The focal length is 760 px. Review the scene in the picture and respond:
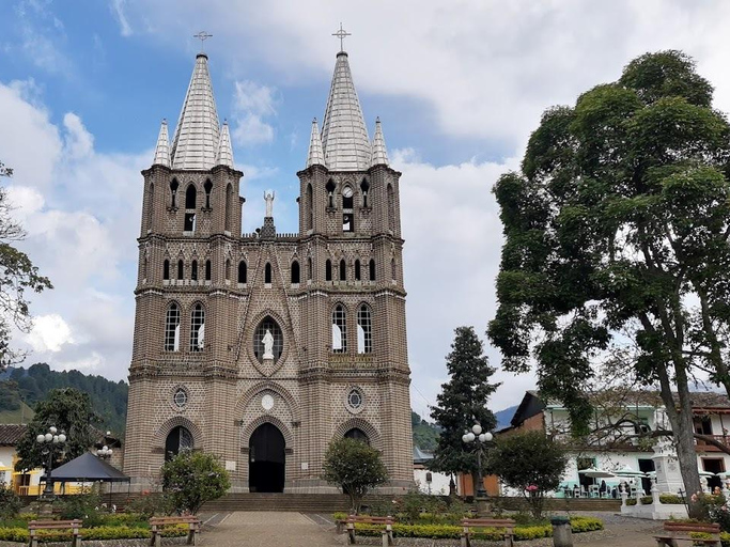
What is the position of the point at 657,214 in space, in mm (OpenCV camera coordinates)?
(7978, -1617, 20911)

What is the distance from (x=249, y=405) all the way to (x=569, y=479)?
16.8m

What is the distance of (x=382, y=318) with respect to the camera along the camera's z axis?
3787 cm

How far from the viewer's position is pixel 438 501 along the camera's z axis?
2408 cm

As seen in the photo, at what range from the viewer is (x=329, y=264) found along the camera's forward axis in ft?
129

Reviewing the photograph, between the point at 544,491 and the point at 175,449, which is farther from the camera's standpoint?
the point at 175,449

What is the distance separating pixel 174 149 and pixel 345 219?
10.2 meters

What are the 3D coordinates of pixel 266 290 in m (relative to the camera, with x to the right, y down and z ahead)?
(-5.05, 0.85, 38.92)

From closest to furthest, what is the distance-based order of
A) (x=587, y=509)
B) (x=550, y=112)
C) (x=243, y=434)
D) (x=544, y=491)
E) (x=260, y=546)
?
(x=260, y=546), (x=544, y=491), (x=550, y=112), (x=587, y=509), (x=243, y=434)

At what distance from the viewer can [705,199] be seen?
20499 mm

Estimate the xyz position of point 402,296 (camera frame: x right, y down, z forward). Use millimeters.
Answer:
(1903, 1173, 38836)

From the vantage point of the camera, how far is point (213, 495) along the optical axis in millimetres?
21359

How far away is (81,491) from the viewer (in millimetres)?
28306

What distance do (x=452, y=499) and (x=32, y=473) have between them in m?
23.5

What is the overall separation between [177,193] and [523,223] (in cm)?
2089

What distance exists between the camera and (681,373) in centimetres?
2140

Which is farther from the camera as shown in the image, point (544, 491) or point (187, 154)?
point (187, 154)

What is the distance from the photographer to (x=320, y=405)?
36.1m

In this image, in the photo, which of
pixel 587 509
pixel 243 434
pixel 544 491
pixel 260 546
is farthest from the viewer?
pixel 243 434

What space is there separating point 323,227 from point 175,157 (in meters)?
9.06

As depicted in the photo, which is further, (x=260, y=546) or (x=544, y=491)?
(x=544, y=491)

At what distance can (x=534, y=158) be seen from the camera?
2616cm

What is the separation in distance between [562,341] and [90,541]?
45.1 ft
